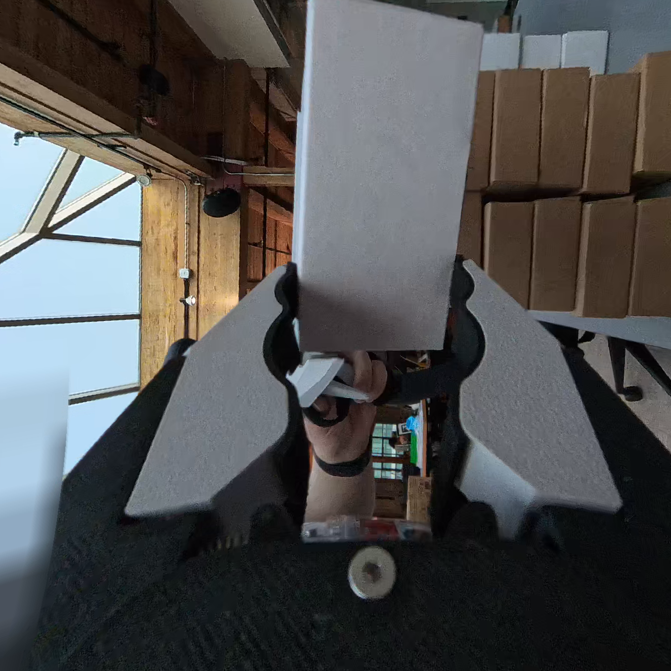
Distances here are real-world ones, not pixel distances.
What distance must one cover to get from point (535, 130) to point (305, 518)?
46.3 centimetres

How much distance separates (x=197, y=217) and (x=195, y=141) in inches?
33.13

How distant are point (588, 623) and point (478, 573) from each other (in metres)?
0.013

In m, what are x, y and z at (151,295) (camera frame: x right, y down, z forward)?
(-2.062, -0.499, 4.784)

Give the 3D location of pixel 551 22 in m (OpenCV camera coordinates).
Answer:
(0.386, -0.562, 0.618)

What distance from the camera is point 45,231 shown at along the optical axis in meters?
4.113

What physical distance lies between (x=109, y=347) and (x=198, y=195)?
1.981m

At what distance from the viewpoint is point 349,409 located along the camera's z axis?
36.2 centimetres

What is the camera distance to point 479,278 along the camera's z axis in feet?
0.370

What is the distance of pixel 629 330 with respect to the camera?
1.323 feet

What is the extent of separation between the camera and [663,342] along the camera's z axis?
34.6 centimetres

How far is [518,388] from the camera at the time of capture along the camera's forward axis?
79mm

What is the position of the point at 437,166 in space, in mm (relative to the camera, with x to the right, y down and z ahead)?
(33, -54, 119)

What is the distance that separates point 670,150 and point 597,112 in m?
0.071

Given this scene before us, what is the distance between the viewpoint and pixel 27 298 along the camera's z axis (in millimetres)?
4154

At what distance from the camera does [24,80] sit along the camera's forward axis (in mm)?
2360

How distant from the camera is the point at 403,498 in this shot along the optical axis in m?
3.947
